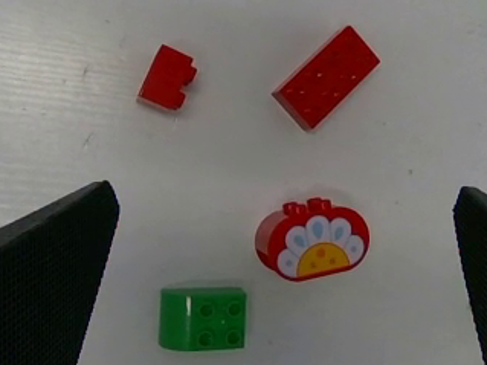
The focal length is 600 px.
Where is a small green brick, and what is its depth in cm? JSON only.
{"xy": [202, 318], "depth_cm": 33.5}
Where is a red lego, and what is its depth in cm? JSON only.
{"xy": [344, 61], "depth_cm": 36.9}
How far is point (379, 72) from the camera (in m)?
0.398
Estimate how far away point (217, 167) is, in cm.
36.2
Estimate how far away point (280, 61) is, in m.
0.377
